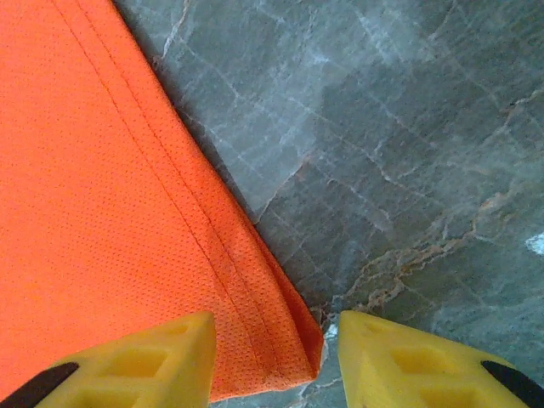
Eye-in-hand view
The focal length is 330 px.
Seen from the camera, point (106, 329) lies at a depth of 11 cm.
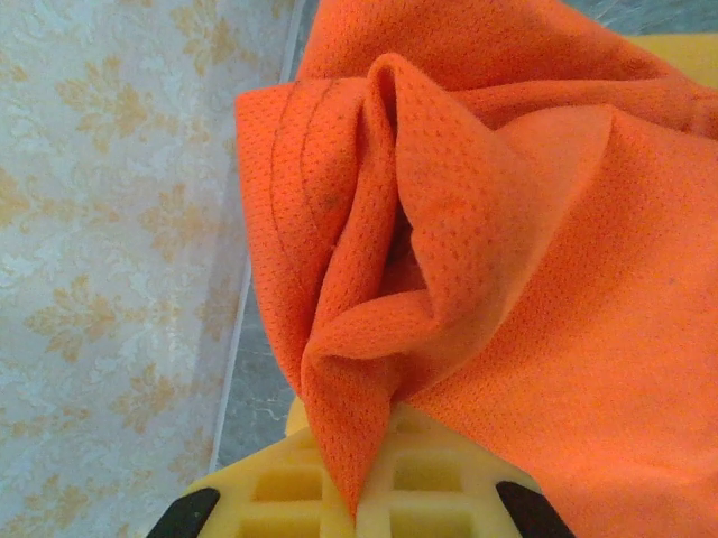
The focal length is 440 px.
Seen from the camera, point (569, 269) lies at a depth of 12 cm.
